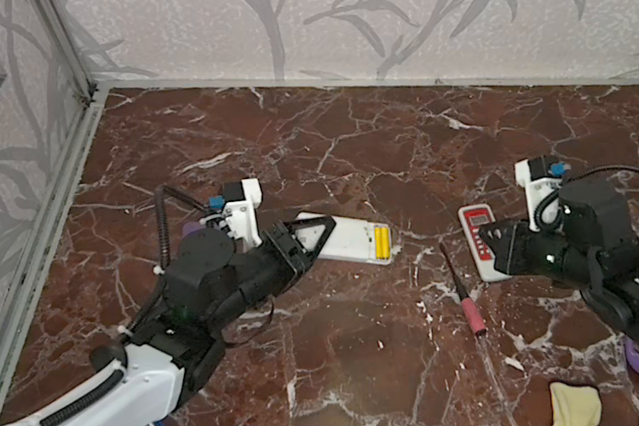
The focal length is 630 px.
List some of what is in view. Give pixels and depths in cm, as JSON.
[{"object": "pink handled screwdriver", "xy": [470, 307], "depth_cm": 93.5}]
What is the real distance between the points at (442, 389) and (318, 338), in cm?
19.2
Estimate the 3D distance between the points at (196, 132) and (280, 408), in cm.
53.5
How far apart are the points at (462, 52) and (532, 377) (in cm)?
62.4
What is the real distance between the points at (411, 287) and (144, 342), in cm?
45.6
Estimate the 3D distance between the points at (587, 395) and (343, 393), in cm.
33.0
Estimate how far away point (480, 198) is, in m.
1.080
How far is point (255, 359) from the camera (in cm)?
89.9
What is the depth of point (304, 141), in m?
1.163
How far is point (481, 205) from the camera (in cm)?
105.9
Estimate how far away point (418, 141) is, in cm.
116.6
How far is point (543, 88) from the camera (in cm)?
125.6
